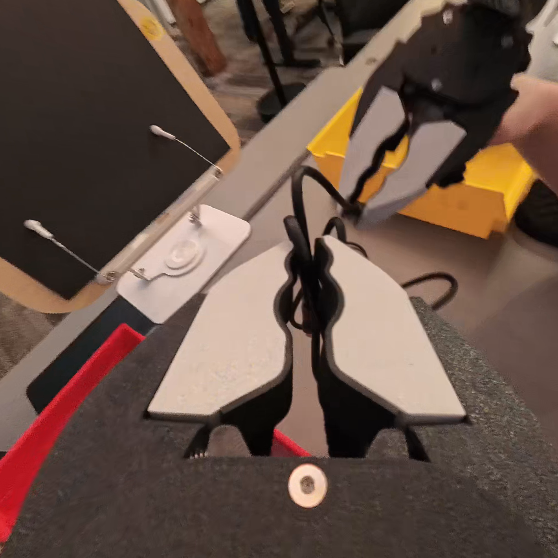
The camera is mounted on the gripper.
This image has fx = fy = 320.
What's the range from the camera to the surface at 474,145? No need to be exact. ~0.18 metres
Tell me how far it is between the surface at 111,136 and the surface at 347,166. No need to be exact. ~0.31 metres
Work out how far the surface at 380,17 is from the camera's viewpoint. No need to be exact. ~1.19 metres
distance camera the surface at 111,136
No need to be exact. ~0.39 metres
